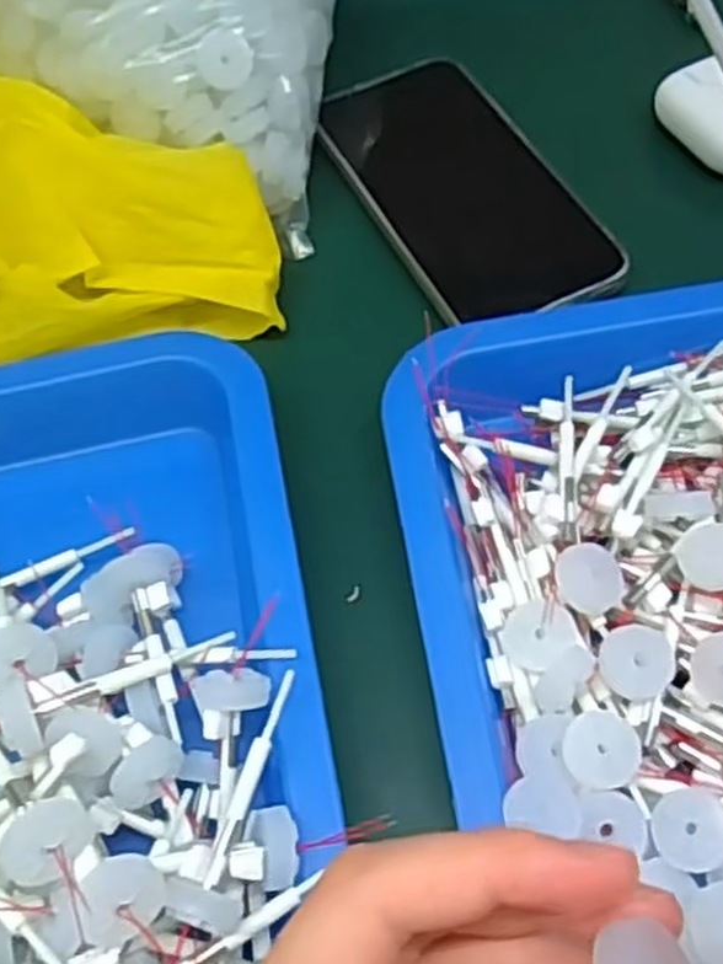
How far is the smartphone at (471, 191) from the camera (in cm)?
39.8
